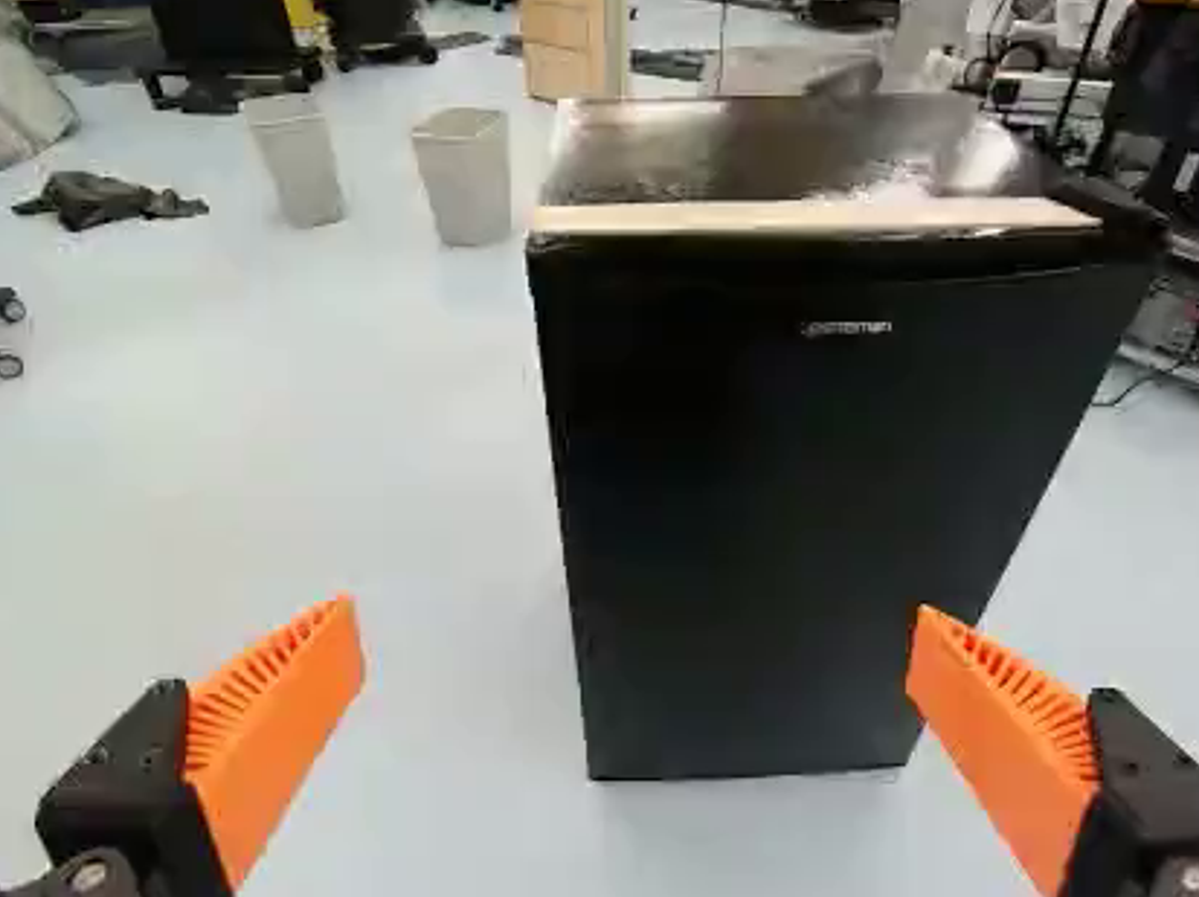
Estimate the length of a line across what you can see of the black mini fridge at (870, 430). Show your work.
Real size ≈ 46.2 cm
Opposite edges: (548, 445), (1082, 421)
Apparent size = √((1082 − 548)² + (445 − 421)²) = 535 px
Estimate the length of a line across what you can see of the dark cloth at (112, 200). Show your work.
Real size ≈ 70.6 cm
Opposite edges: (21, 200), (204, 200)
Apparent size = 204 − 21 = 183 px
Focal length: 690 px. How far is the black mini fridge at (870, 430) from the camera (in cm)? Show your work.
Distance = focal length × real size / apparent size = 690 × 46.2 / 535 = 59.6 cm
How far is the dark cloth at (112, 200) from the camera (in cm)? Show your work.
Distance = focal length × real size / apparent size = 690 × 70.6 / 183 = 266.2 cm
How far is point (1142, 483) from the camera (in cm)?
147.3
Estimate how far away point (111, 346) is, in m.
1.889
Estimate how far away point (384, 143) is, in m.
3.287
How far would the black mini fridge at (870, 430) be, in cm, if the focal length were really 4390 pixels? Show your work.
Distance = focal length × real size / apparent size = 4390 × 46.2 / 535 = 379.1 cm
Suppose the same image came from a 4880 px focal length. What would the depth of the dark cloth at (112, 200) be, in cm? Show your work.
Distance = focal length × real size / apparent size = 4880 × 70.6 / 183 = 1882.7 cm
